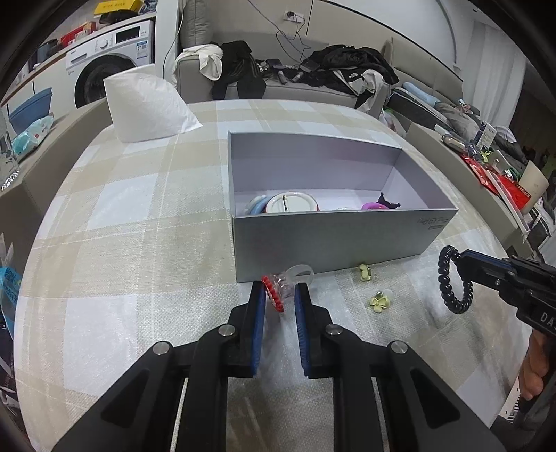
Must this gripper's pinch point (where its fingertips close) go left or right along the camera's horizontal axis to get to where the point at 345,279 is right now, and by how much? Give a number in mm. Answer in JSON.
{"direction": "right", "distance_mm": 52}

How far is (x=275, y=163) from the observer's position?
0.598 ft

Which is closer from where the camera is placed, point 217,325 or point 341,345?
point 341,345

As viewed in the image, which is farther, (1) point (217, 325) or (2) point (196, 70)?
(2) point (196, 70)

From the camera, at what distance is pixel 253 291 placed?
10.6 centimetres

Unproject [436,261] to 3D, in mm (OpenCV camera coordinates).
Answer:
(166, 26, 179)

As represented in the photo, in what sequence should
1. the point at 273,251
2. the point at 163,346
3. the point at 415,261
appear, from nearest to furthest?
the point at 163,346
the point at 273,251
the point at 415,261

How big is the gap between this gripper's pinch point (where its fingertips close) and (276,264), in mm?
18

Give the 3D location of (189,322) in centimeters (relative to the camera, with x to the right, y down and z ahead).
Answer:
(-5.5, 5.4, 11.9)

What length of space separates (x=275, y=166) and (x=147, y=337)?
16.9cm

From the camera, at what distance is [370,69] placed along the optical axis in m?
0.99

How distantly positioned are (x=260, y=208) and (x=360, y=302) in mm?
106

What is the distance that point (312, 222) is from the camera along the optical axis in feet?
0.35

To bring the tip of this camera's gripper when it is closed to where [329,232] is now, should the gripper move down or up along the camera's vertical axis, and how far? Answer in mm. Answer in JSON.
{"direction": "up", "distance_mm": 38}

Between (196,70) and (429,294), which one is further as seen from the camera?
(196,70)

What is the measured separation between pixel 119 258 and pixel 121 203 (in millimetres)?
71

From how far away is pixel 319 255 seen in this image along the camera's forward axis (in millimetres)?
133

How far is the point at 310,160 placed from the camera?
0.19 meters

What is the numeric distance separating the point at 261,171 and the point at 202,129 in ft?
0.61

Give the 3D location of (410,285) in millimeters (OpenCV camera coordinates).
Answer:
(116, 42, 157)

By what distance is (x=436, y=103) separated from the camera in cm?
130.5

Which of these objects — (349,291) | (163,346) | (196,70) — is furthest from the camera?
(196,70)

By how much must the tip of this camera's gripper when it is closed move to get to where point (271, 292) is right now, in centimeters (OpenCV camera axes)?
(-0.3, -0.4, -1.2)

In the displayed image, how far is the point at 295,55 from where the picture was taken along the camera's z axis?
1.10 metres

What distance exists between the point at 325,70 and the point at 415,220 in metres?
1.47

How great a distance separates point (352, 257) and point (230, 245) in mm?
92

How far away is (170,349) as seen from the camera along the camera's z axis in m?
0.07
